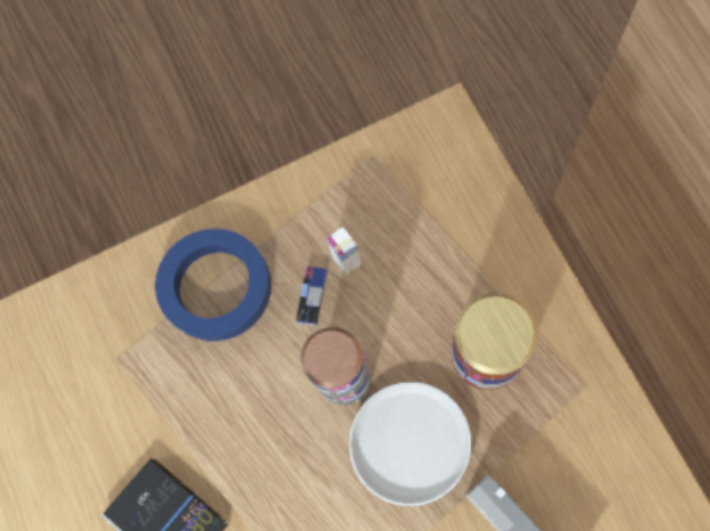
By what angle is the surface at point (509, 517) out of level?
approx. 0°

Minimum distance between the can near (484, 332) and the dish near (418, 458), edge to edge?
approx. 23 mm

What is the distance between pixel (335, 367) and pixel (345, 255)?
approx. 143 mm

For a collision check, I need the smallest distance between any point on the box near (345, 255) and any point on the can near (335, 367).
approx. 83 mm

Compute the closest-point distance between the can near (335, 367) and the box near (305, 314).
approx. 36 mm

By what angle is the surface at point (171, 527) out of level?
approx. 0°

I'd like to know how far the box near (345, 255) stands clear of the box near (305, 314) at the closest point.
approx. 13 mm

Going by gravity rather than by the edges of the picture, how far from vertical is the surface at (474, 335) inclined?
approx. 90°

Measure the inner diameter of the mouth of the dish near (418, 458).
approx. 114 mm

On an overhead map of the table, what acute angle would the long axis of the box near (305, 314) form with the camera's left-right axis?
approx. 80°

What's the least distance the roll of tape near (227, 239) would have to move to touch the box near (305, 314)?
approx. 33 mm

